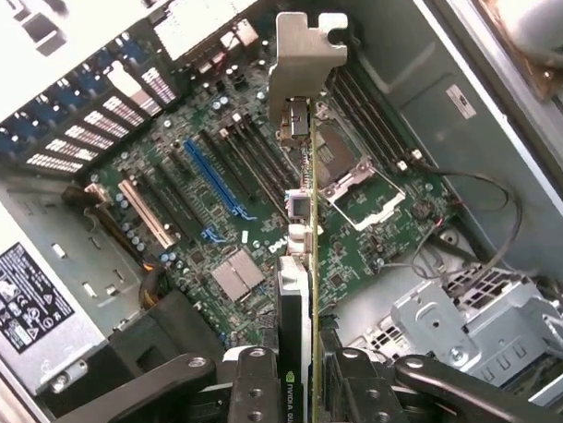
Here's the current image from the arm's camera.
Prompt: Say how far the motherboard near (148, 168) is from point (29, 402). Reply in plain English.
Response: The distance is about 23.7 cm.

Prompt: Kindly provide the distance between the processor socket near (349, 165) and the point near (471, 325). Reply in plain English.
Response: Roughly 19.9 cm.

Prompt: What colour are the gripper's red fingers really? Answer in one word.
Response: Black

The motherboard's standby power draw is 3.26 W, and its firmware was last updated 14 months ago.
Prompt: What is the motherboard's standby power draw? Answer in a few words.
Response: 3.26 W

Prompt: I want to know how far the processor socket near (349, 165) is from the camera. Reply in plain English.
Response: 40.6 cm from the camera.

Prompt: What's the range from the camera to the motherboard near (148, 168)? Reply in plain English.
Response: Around 39.8 cm.

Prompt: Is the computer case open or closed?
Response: The computer case is open, with its insides showing.

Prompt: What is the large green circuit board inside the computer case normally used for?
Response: It connects the computer's main parts so they can work together.

